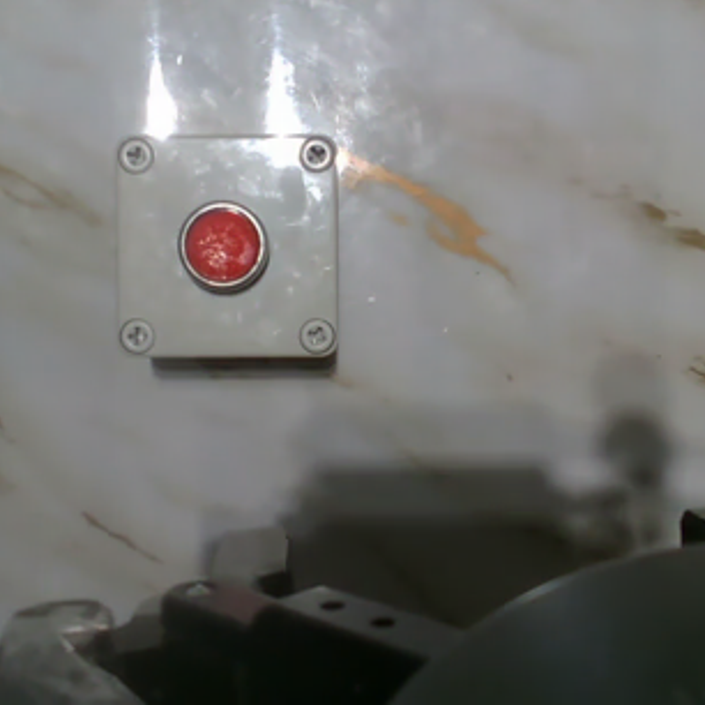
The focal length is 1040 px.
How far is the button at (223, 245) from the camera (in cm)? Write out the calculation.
True size ≈ 2.8 cm
Edge pixels: (223, 203), (223, 291)
Size in the image = 291 - 203 = 88 px
Distance = focal length · true size / size in the image = 1040 · 2.8 / 88 = 33.1 cm
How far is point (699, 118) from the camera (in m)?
0.425
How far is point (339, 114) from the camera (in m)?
0.425
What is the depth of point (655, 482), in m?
0.429
